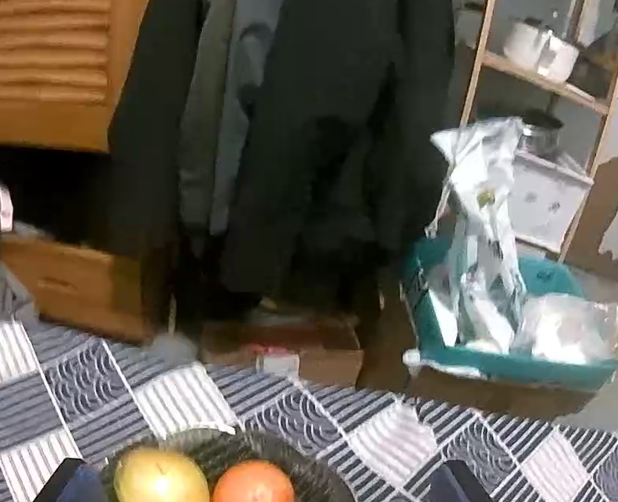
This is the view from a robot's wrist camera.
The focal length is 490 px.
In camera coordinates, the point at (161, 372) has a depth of 43.9 cm.
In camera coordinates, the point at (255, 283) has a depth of 67.9 cm.
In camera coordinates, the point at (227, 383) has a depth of 45.2 cm.
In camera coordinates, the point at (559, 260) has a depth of 90.6 cm.
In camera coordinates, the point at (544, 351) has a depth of 67.5 cm.
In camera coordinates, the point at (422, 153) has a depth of 66.8 cm.
